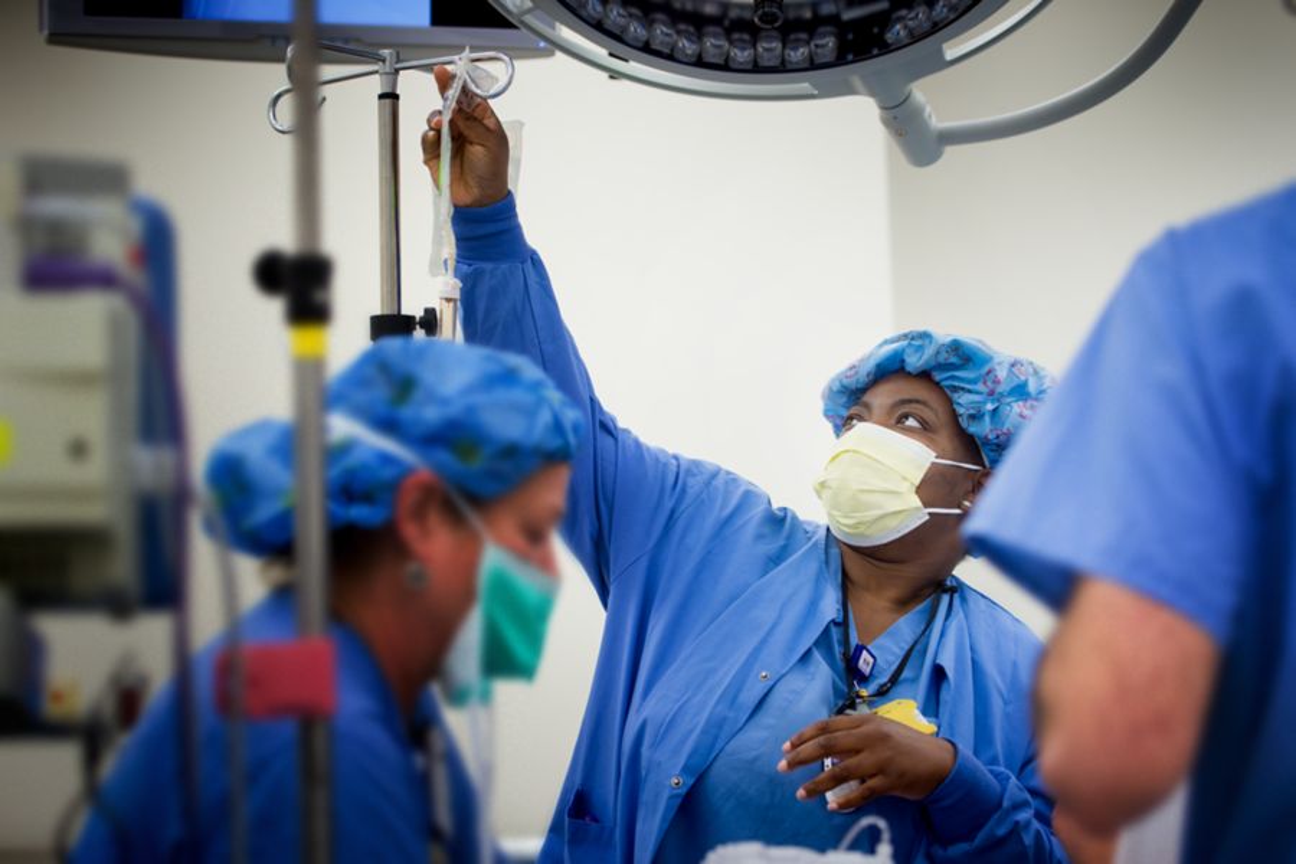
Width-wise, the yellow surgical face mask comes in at 15cm.
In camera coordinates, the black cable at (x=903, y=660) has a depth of 233cm.
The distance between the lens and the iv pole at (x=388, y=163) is 230cm.
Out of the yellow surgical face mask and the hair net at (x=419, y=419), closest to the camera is the hair net.
